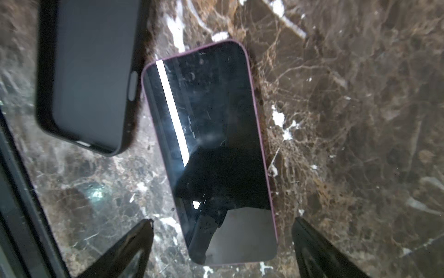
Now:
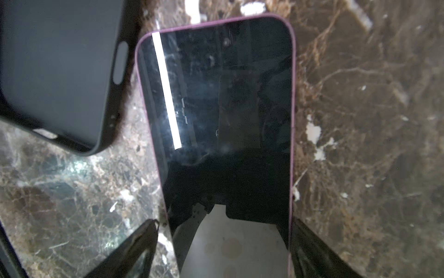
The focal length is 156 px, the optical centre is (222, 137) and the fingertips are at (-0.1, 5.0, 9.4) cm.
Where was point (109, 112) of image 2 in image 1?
[127, 121]
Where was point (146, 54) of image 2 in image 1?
[149, 77]
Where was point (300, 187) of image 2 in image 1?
[276, 164]
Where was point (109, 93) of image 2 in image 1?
[126, 107]
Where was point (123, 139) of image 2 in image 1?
[137, 141]
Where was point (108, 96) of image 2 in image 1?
[126, 109]
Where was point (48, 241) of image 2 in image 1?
[83, 233]
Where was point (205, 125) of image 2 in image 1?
[193, 122]
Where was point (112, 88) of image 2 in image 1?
[128, 103]
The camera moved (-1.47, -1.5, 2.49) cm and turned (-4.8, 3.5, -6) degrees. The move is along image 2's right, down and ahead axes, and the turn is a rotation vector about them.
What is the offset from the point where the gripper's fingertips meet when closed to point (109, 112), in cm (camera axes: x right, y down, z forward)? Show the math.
Same point in image 1: (127, 121)
Lens distortion: small, but non-square pixels can throw off triangulation
Depth by eye ~ 8.1 cm
Right of the camera = (x - centre x) * depth / focal length = (109 - 222) * 8.1 / 156 = -5.9 cm
Down from the camera = (y - centre y) * depth / focal length = (112 - 137) * 8.1 / 156 = -1.3 cm
From the fingertips = (right, down, depth) - fingertips = (-5.9, -1.3, 8.1) - (-0.1, 5.0, 9.4) = (-5.8, -6.3, -1.3) cm
Between the fingers? no
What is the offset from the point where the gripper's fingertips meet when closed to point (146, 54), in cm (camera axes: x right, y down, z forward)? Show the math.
Same point in image 1: (149, 77)
Lens distortion: small
With the camera's turn undone = (149, 77) rotated by (4.8, -3.5, 6) degrees = (142, 51)
Shift in x = 142 - 146 = -4 px, too small to triangulate
Depth by eye ~ 7.4 cm
Right of the camera ~ -3.6 cm
Down from the camera ~ -3.7 cm
From the fingertips = (right, down, depth) - fingertips = (-3.6, -3.7, 7.4) - (-0.1, 5.0, 9.4) = (-3.5, -8.7, -2.0) cm
Between the fingers? no
